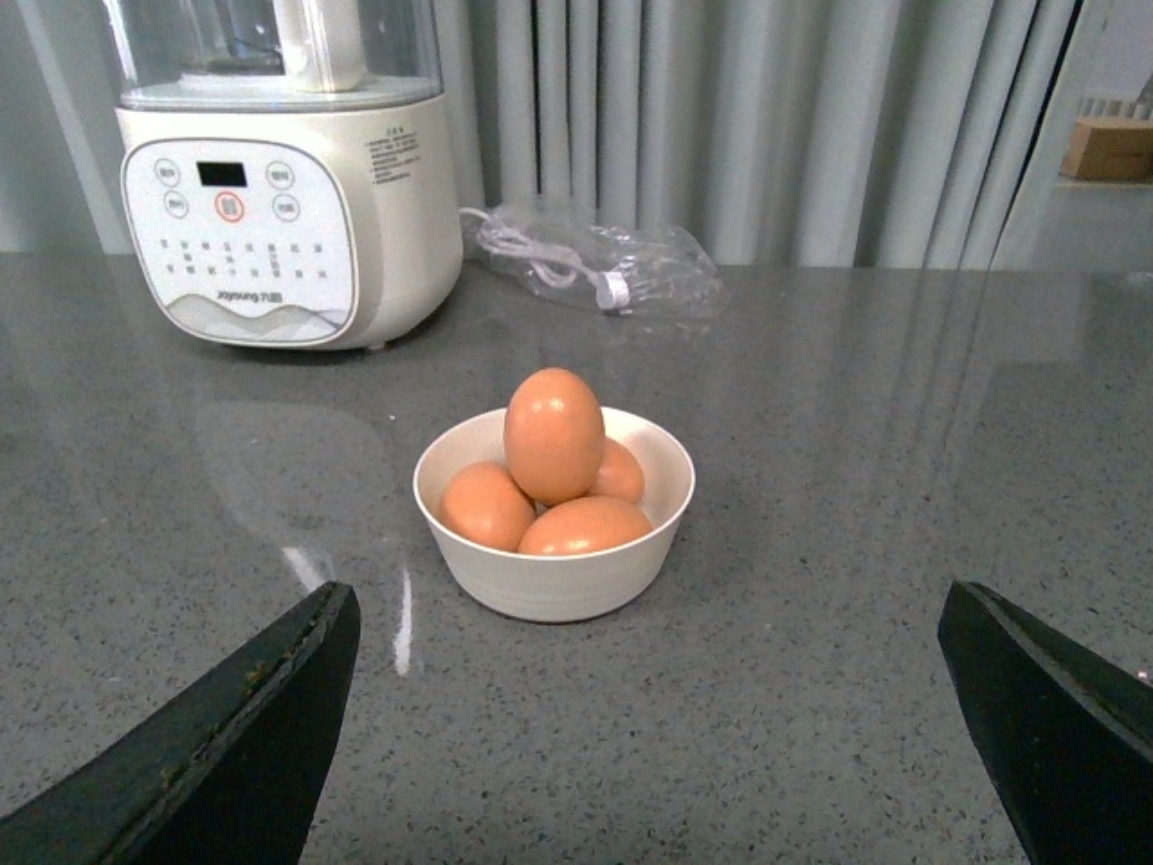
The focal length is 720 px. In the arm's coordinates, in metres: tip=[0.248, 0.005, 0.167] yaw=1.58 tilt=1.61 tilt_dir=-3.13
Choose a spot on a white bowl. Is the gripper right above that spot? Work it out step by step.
White bowl: pixel (557, 572)
Spot straight below the gripper: below the picture
Error right in the picture ≈ -0.017 m
Error up in the picture ≈ 0.132 m
Picture right, in the arm's axes = (cos(yaw), sin(yaw)) = (cos(1.58), sin(1.58)) = (-0.009, 1.000)
Picture up, in the arm's axes = (-sin(yaw), cos(yaw)) = (-1.000, -0.009)
Move = error right * picture right + error up * picture up = -0.017 * (-0.009, 1.000) + 0.132 * (-1.000, -0.009) = (-0.132, -0.018) m
Goal = tip + move = (0.248, 0.005) + (-0.132, -0.018) = (0.116, -0.013) m
Length of the move = sqrt((-0.132)^2 + (-0.018)^2) = 0.133 m
Lined up (within 0.02 m)? 0.133 >= 0.02, so no
